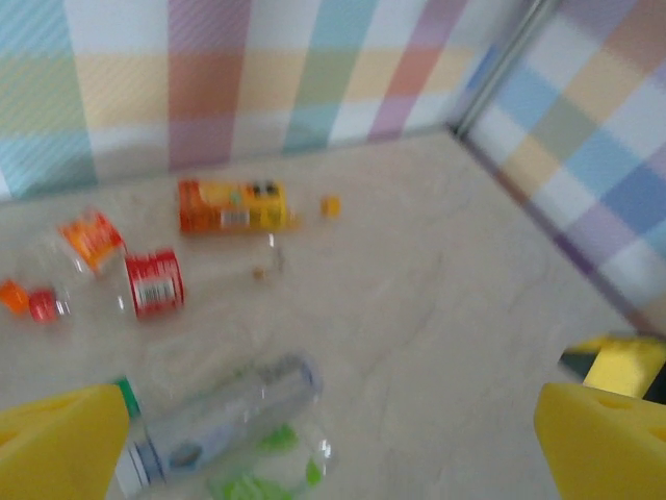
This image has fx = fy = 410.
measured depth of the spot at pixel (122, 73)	0.415 m
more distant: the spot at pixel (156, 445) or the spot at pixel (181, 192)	the spot at pixel (181, 192)
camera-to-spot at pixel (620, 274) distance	0.699 m
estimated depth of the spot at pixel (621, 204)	0.671 m
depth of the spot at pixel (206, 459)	0.338 m
